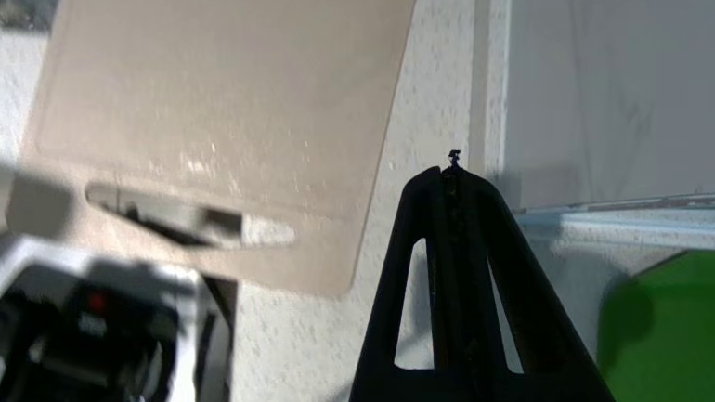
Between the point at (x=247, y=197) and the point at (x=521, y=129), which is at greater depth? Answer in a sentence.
I'd go with the point at (x=247, y=197).
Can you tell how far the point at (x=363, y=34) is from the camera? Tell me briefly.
About 462 millimetres from the camera.
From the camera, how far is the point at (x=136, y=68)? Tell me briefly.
Somewhere near 453 millimetres.
